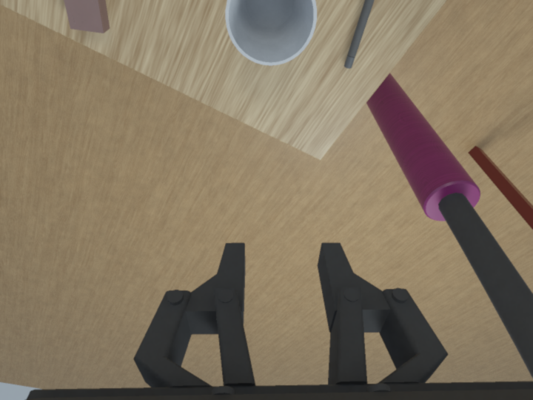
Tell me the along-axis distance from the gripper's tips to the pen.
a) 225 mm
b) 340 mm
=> b
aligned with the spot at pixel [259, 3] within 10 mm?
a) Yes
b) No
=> b
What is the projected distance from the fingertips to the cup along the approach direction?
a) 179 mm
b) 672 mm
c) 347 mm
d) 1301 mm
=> c
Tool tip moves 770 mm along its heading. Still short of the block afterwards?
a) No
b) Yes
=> a
